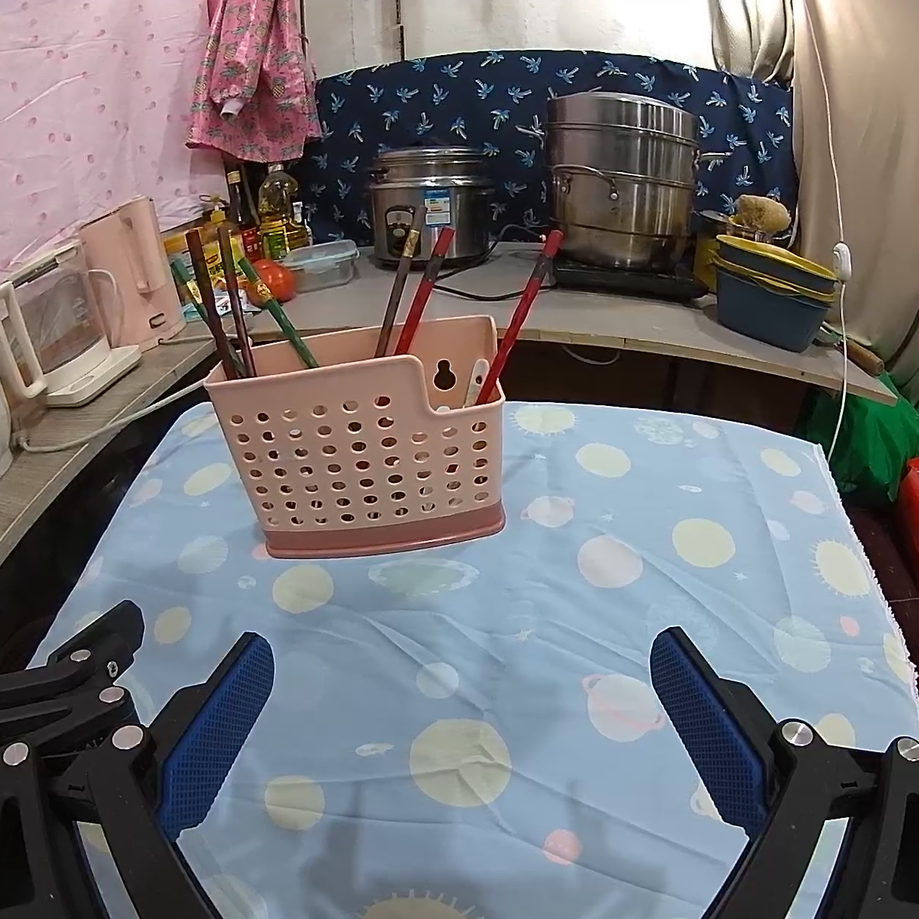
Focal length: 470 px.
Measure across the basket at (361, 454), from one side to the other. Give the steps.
Actual span ≈ 15.9 cm
Opposite edges: (347, 330), (374, 554)
Span in the image = √((374 - 347)² + (554 - 330)²) = 226 px
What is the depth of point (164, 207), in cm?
75.4
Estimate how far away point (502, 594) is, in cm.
30.0
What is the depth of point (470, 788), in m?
0.206
